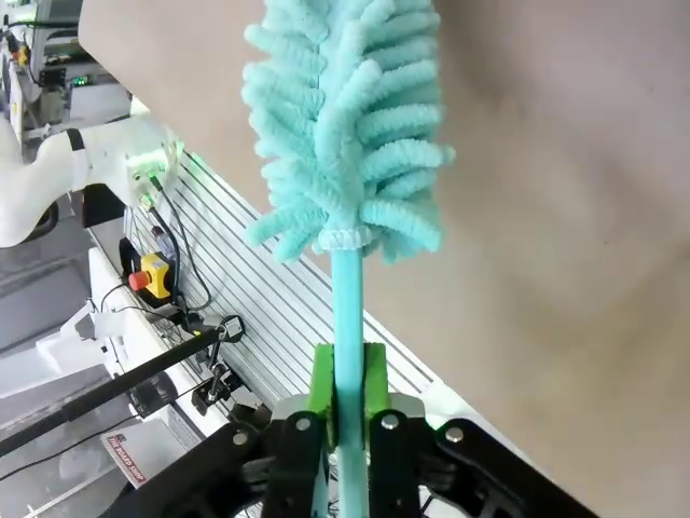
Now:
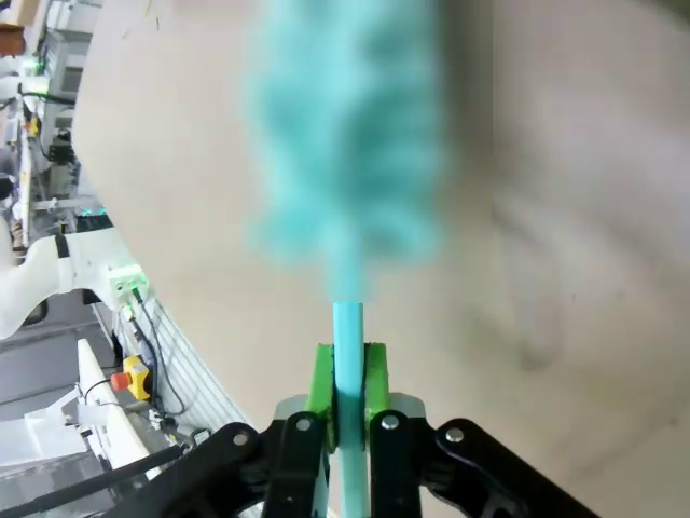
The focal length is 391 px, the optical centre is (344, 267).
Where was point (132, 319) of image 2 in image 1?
[151, 209]
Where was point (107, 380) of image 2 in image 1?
[123, 283]
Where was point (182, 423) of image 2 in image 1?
[208, 315]
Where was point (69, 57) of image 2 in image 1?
out of view
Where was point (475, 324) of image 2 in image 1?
[571, 111]
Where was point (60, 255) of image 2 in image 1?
[75, 148]
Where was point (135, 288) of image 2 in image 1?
[154, 177]
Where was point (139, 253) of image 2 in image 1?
[173, 116]
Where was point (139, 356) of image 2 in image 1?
[158, 253]
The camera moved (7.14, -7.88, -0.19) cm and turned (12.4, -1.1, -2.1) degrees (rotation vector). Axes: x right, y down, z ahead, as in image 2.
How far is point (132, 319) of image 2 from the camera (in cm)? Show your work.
In image 1: (151, 209)
Lens distortion: too large to triangulate
Depth ≈ 71.4 cm
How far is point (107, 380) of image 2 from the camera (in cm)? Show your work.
In image 1: (123, 283)
Lens distortion: too large to triangulate
Depth ≈ 80.8 cm
